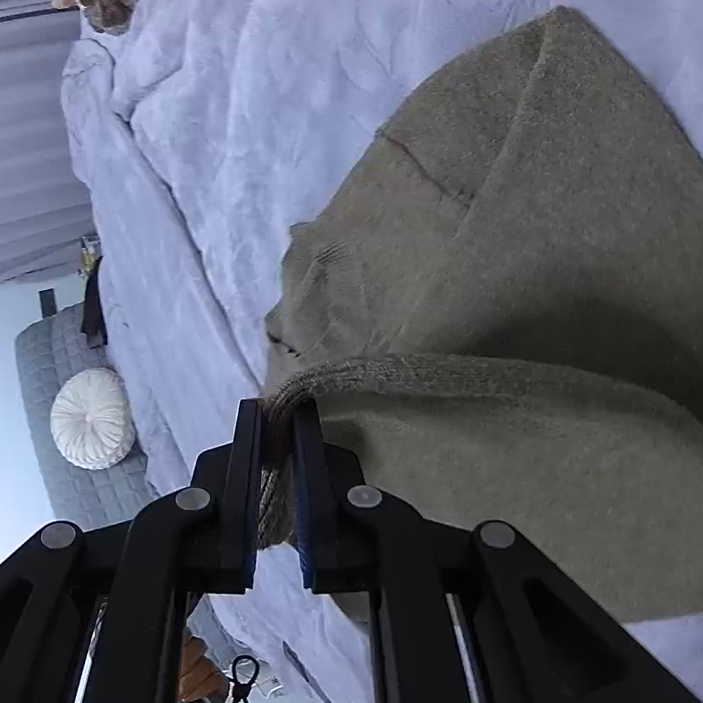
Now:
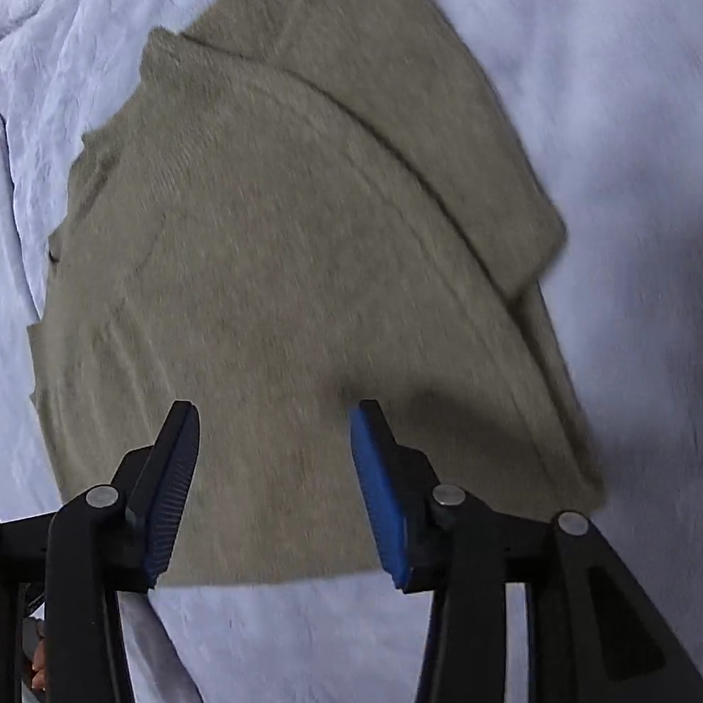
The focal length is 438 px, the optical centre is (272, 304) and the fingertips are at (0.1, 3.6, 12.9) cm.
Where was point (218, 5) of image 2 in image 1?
[417, 98]
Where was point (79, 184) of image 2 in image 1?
[296, 276]
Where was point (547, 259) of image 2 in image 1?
out of view
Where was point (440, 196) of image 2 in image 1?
[689, 337]
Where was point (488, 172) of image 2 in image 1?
out of view
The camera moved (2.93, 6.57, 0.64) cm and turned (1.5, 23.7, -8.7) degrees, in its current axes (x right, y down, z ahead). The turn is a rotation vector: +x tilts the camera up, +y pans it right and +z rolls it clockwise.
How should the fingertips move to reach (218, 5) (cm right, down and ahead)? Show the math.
Same point in image 1: (417, 98)
Lens distortion: too large to triangulate
Depth ~ 17.5 cm
Right of the camera ~ -2.6 cm
Down from the camera ~ -14.6 cm
Offset = (right, down, depth) - fingertips = (-2.6, -14.6, 17.5) - (0.1, 3.6, 12.9) = (-2.7, -18.2, 4.6) cm
Between the fingers? no
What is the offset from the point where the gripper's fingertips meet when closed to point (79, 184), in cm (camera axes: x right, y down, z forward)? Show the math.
Same point in image 1: (296, 276)
Lens distortion: too large to triangulate
Depth ~ 28.5 cm
Right of the camera ~ -13.9 cm
Down from the camera ~ -8.7 cm
Offset = (right, down, depth) - fingertips = (-13.9, -8.7, 28.5) - (0.1, 3.6, 12.9) = (-14.0, -12.3, 15.6) cm
Between the fingers? no
